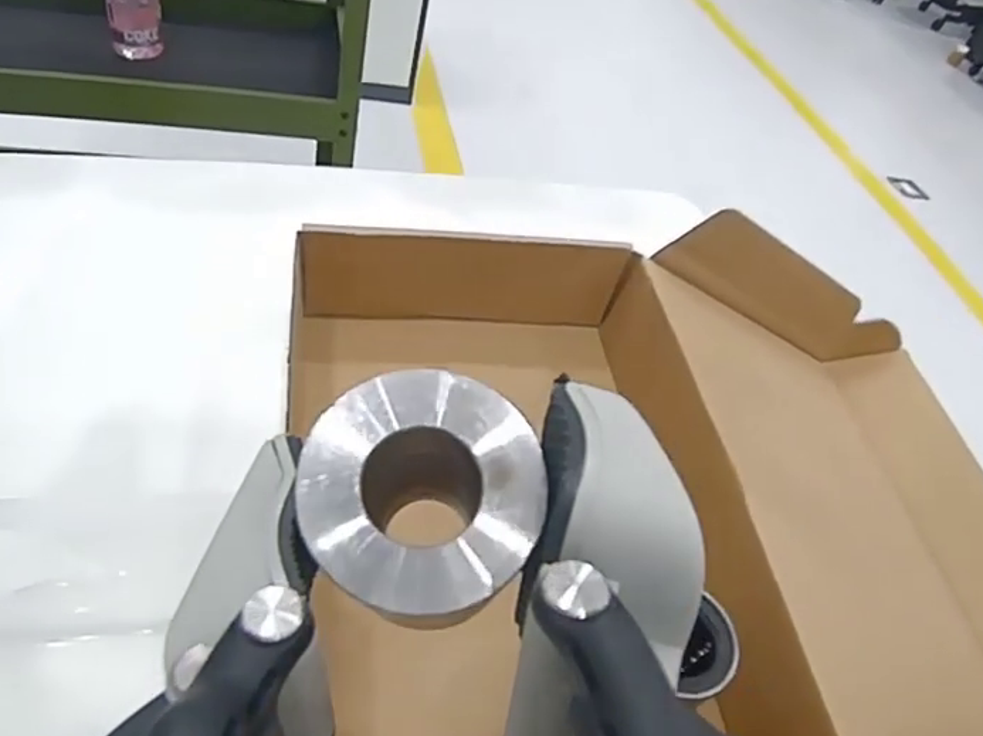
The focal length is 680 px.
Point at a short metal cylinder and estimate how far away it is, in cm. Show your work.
Pixel: (373, 438)
Endpoints: (358, 600), (482, 384)
Span in pixels = sqrt((482 - 358)^2 + (600 - 384)^2) = 249 px
Actual span ≈ 4.1 cm
Distance from the camera = focal length * actual span / span in pixels = 680 * 4.1 / 249 = 11.2 cm
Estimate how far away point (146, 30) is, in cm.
95.0
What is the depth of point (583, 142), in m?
1.929
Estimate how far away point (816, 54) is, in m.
2.848
